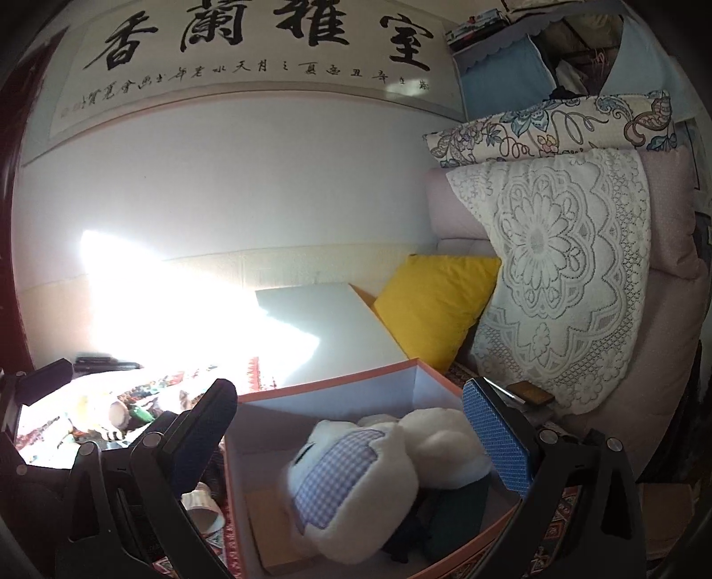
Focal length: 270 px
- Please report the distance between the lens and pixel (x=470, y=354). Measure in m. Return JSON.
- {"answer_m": 0.721}
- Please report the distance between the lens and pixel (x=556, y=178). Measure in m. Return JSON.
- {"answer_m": 0.416}
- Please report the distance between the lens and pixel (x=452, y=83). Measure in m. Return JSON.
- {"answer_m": 0.923}
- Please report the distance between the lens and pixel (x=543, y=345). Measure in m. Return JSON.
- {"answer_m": 0.504}
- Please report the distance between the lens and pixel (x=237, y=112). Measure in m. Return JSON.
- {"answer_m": 0.678}
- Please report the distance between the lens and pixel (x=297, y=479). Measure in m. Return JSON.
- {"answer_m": 0.252}
